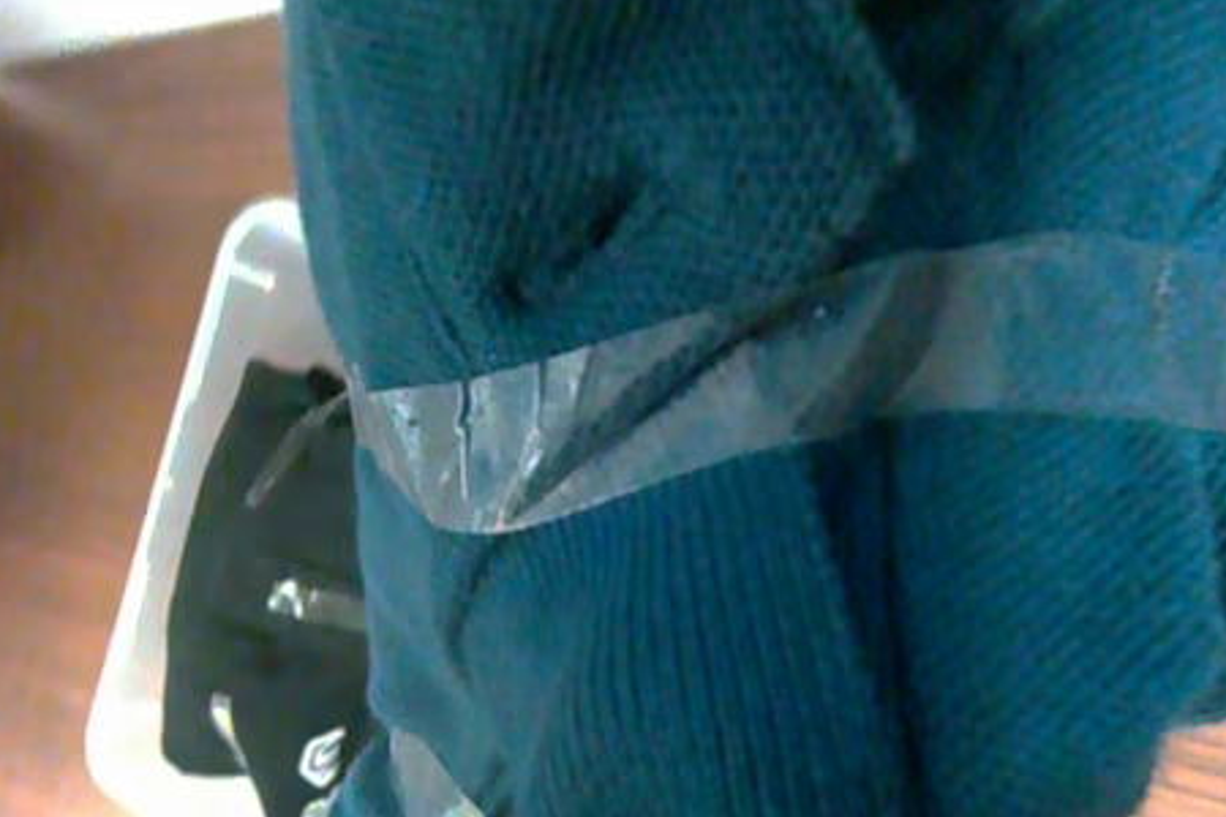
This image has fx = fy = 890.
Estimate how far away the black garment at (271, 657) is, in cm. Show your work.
Actual span ≈ 19.6 cm
Edge pixels: (264, 814), (285, 371)
Span in pixels = sqrt((285 - 264)^2 + (814 - 371)^2) = 443 px
Distance = focal length * actual span / span in pixels = 890 * 19.6 / 443 = 39.4 cm
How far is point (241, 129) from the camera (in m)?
0.659
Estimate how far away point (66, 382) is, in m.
0.688
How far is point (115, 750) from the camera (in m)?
0.400
